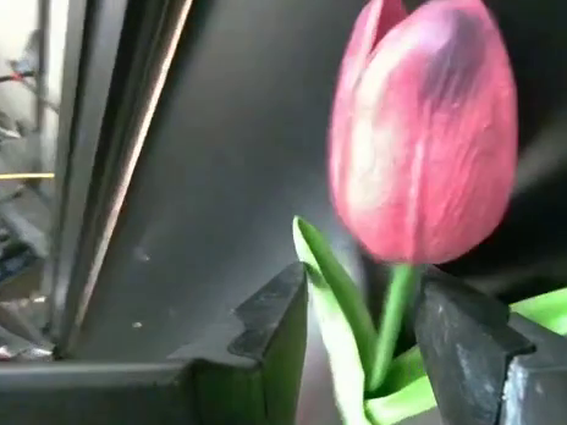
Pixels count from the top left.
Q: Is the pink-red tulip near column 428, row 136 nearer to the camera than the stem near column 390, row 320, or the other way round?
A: the pink-red tulip
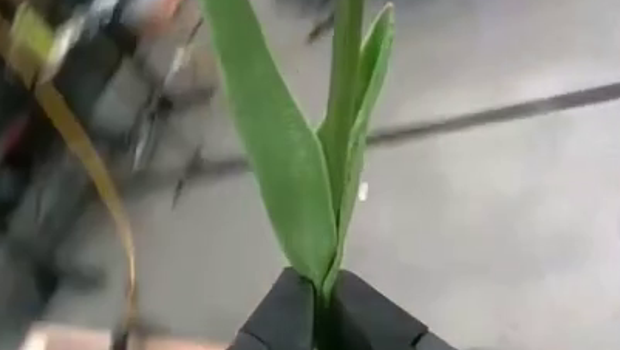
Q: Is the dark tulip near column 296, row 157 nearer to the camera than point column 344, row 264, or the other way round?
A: the dark tulip near column 296, row 157
